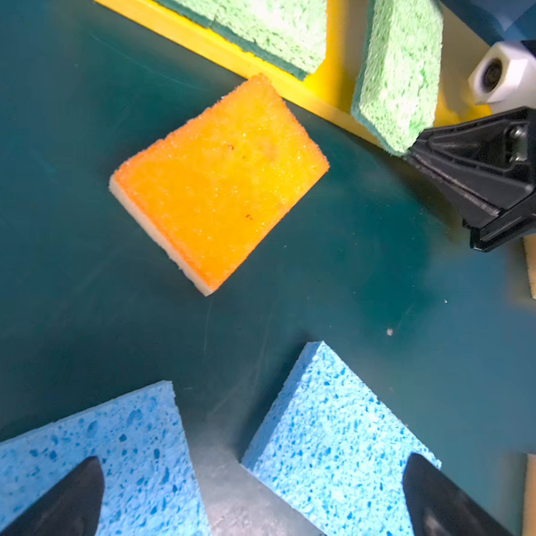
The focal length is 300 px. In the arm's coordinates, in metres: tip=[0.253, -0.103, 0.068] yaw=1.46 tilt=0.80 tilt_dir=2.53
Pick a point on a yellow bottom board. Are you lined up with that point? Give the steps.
Yellow bottom board: at (328, 88)
Going straight down, the gripper lands at: (194, 428)
Gap right in the picture ≈ 0.087 m
Gap up in the picture ≈ 0.208 m
Picture right, in the arm's axes = (cos(yaw), sin(yaw)) = (cos(1.46), sin(1.46)) = (0.111, 0.994)
Picture up, in the arm's axes = (-sin(yaw), cos(yaw)) = (-0.994, 0.111)
Move = gap right × picture right + gap up × picture up = 0.087 × (0.111, 0.994) + 0.208 × (-0.994, 0.111) = (-0.197, 0.110) m
Goal = tip + move = (0.253, -0.103) + (-0.197, 0.110) = (0.056, 0.007) m
Distance to move = √((-0.197)² + 0.110²) = 0.226 m
Lined up (within 0.02 m)? 0.226 ≥ 0.02, so no
